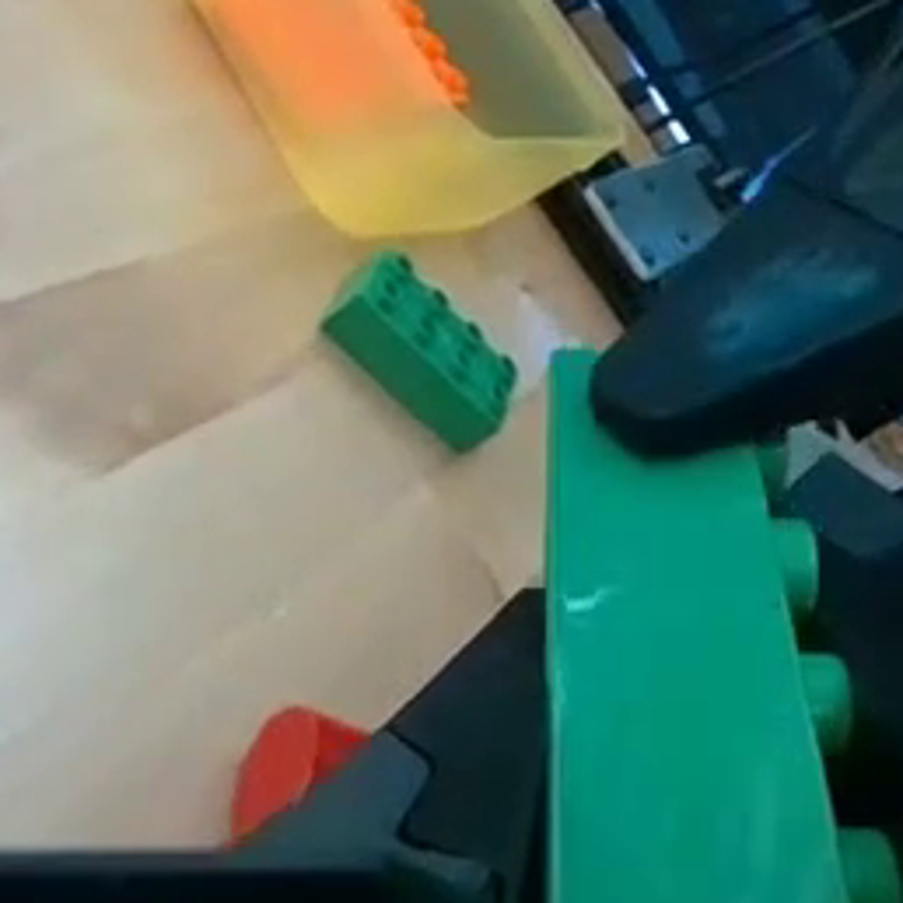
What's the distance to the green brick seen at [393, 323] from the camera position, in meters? 0.348 m.
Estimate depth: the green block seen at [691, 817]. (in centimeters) Close to 7.5 cm.
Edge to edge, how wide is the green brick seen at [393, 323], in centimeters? Maybe 3.4 cm.
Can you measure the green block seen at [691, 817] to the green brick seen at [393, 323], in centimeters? ~28.6 cm
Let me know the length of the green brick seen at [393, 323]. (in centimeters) I make the green brick seen at [393, 323] about 6.5 cm.
